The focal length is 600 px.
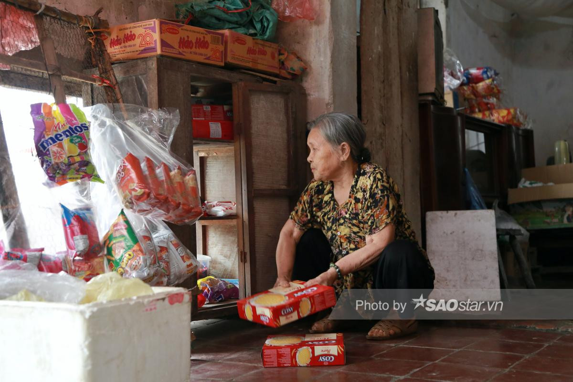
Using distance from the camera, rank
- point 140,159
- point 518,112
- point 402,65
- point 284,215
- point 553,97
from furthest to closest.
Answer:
point 553,97, point 518,112, point 402,65, point 284,215, point 140,159

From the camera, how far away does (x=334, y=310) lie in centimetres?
303

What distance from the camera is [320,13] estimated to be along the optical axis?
12.1 feet

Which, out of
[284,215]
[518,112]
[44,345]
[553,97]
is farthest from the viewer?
[553,97]

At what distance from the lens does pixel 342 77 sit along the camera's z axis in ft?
12.4

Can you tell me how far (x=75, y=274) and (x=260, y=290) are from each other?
1.37 meters

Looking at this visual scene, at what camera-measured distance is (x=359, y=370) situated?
7.22ft

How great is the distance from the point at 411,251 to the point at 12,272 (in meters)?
1.80

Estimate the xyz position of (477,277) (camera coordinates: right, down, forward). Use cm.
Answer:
(115, 52, 358)

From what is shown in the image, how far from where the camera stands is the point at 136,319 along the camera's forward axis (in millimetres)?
1310

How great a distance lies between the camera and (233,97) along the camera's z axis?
10.8 ft

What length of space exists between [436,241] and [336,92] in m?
1.12

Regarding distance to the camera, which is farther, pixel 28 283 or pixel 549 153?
pixel 549 153

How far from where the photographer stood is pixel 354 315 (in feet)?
10.0

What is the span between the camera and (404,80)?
14.8 ft

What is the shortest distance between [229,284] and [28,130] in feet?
5.32

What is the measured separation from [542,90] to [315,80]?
521cm

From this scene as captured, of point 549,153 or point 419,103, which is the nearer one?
point 419,103

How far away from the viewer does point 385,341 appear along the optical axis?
9.00ft

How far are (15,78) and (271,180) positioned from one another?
144 cm

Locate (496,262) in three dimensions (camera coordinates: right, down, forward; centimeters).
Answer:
(124, 42, 353)

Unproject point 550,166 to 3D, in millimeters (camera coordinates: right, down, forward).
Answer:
(2445, -224, 5531)

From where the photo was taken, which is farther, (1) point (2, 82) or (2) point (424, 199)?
(2) point (424, 199)
